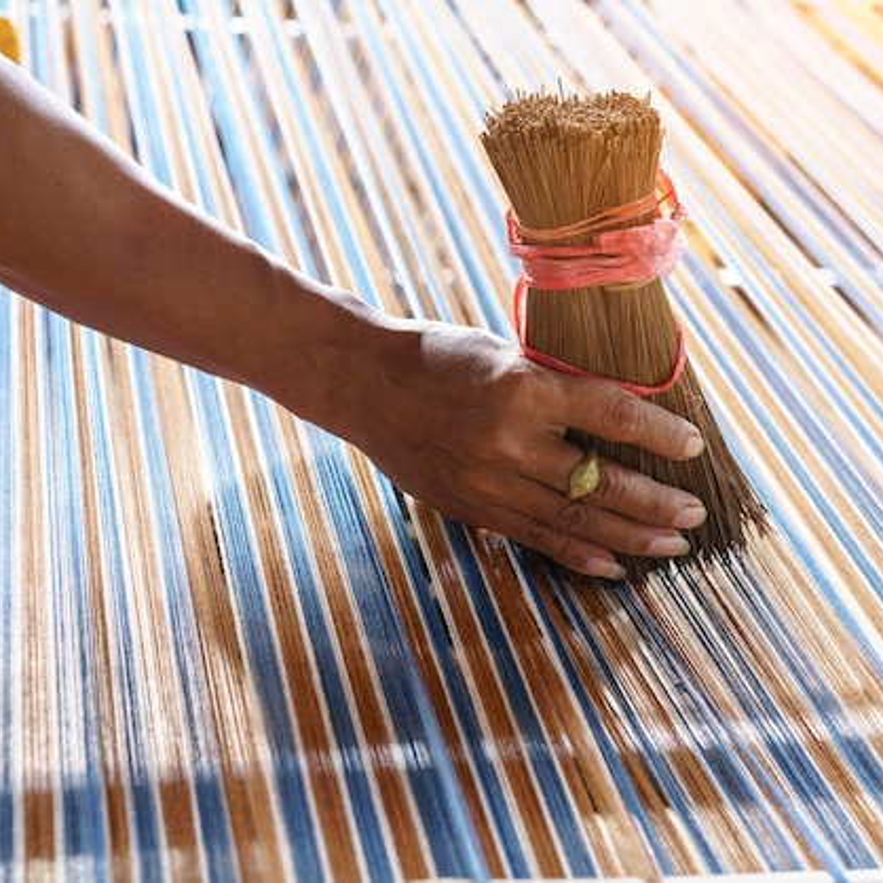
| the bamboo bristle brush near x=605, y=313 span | 22.0 centimeters |
